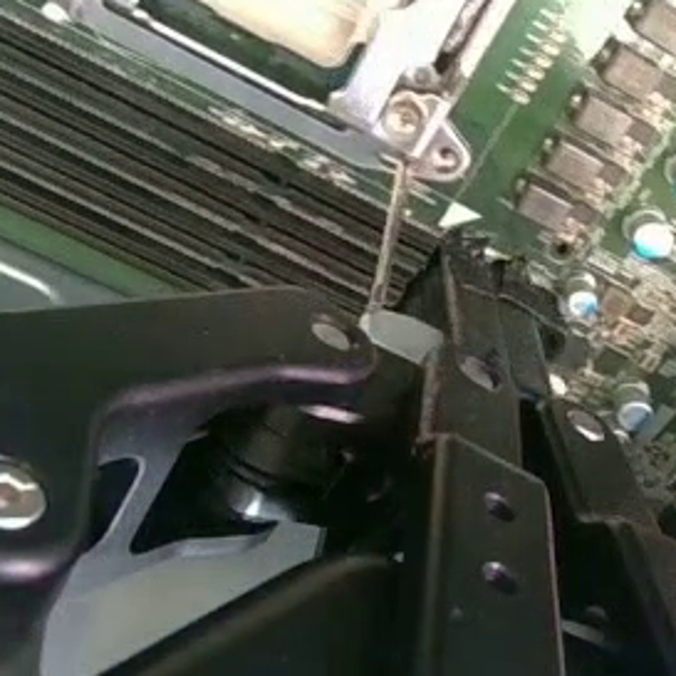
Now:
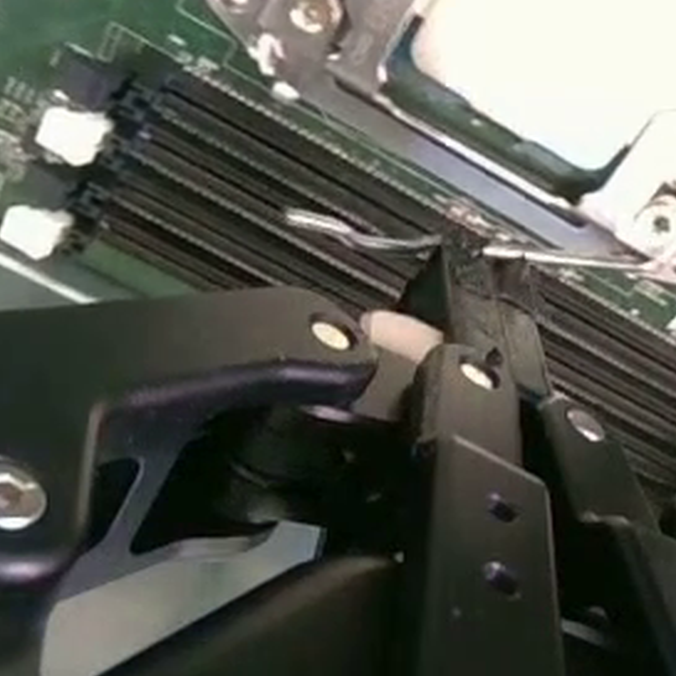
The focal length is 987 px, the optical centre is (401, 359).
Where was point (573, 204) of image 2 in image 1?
[326, 105]
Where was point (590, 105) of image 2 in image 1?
[322, 7]
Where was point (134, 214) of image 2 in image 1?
out of view
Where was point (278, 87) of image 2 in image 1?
[49, 8]
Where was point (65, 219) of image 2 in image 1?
out of view
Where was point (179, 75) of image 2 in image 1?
out of view
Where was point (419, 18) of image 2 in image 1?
out of view
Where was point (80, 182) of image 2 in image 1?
out of view
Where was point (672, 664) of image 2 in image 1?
on the gripper
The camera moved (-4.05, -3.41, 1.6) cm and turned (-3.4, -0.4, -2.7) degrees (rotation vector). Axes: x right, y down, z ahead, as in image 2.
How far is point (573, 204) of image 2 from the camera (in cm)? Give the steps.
In image 1: (326, 105)
Lens distortion: small
Corrected for the turn = (326, 105) rotated by (3.4, 0.4, 2.7) degrees = (345, 38)
Shift in x = 345 − 573 = -228 px
Pixels from centre = 345 − 401 = -56 px
Depth = (focal length × move right − pixels from centre × move ahead) / shift = (987 × (-4.05) − (-56) × 1.6) / (-228) = (-3997.35 − (-89.6)) / (-228) = -3907.75 / (-228) = 17.1 cm
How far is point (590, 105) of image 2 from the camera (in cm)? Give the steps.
In image 1: (322, 7)
Lens distortion: small
Corrected for the turn = (322, 7) rotated by (3.4, 0.4, 2.7) degrees = (346, -64)
Shift in x = 346 − 590 = -244 px
Pixels from centre = 346 − 401 = -55 px
Depth = (focal length × move right − pixels from centre × move ahead) / shift = (987 × (-4.05) − (-55) × 1.6) / (-244) = (-3997.35 − (-88)) / (-244) = -3909.35 / (-244) = 16.0 cm
